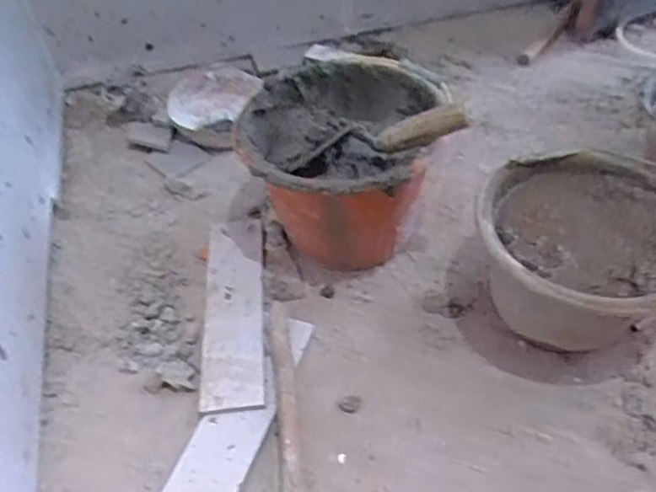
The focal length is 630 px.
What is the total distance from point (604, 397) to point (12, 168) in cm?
80.3

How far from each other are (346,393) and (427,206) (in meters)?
0.326

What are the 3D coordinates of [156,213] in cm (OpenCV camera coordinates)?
(-26.9, -5.1, 98.7)

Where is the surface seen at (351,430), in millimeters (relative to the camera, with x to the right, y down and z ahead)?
(27, 212, 727)

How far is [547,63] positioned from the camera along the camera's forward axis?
49.98 inches

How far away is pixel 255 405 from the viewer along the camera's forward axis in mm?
739

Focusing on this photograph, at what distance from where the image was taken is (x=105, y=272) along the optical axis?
915mm

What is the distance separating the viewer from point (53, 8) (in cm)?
114.0

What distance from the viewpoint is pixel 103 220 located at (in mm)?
991

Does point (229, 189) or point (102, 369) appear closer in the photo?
point (102, 369)

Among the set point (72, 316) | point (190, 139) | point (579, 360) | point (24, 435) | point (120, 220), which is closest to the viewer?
point (24, 435)

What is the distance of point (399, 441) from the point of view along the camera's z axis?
71.6cm

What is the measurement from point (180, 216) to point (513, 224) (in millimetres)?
515

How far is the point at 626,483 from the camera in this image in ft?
2.246

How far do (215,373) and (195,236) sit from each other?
0.253 meters

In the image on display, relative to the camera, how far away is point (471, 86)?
50.59 inches

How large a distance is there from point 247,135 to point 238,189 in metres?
0.239

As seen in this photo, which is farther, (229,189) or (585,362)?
(229,189)

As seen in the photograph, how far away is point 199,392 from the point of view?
2.495 ft

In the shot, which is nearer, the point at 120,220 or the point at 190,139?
the point at 120,220

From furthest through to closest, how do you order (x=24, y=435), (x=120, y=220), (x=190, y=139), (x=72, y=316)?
(x=190, y=139), (x=120, y=220), (x=72, y=316), (x=24, y=435)

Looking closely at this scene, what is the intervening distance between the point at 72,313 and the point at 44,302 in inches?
1.61

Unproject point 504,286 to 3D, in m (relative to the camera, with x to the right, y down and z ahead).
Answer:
(0.222, 0.050, 0.792)
